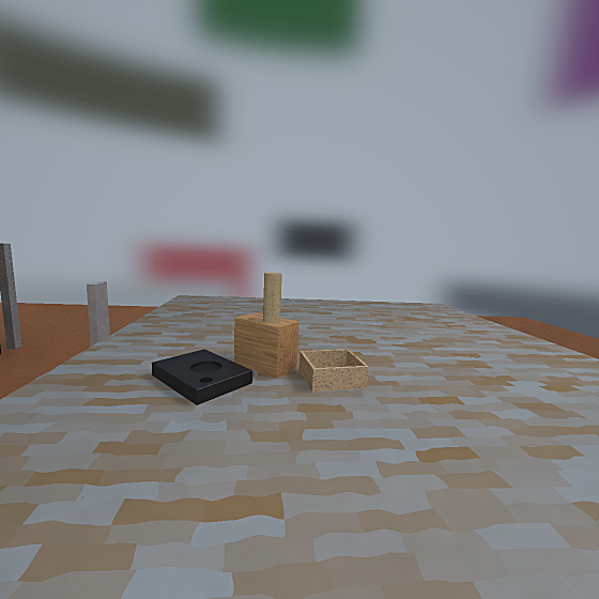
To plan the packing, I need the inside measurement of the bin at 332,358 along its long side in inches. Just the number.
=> 2.4
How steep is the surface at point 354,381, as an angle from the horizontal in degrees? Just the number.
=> 90
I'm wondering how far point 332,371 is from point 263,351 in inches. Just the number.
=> 3.5
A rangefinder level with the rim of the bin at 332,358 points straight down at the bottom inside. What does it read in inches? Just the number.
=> 0.9
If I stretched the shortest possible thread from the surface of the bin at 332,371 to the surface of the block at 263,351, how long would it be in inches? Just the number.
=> 0.3
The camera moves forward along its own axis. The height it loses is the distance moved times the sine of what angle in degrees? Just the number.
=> 10
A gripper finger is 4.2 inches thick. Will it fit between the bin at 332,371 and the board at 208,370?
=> no
